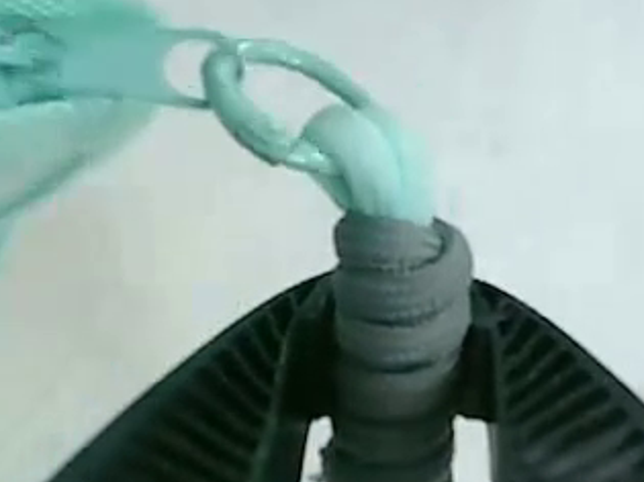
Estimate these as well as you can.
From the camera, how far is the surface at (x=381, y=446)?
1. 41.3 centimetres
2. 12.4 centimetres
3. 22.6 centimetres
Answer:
2
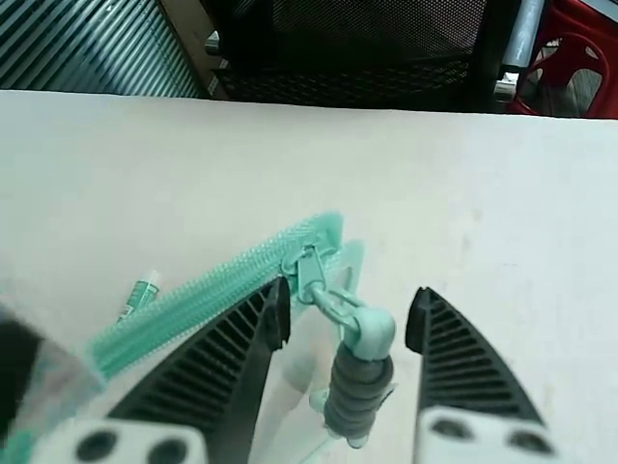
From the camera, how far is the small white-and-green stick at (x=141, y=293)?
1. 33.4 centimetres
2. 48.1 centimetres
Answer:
1
